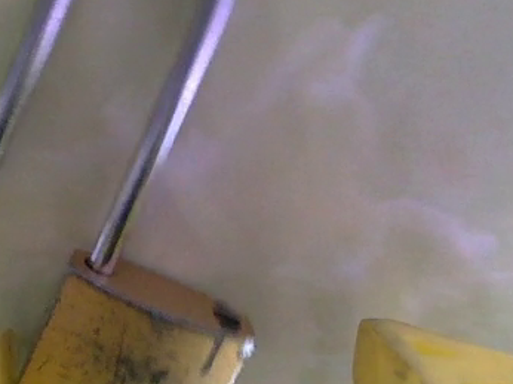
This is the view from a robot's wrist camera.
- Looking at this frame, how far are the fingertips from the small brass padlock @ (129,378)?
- ~1.3 cm
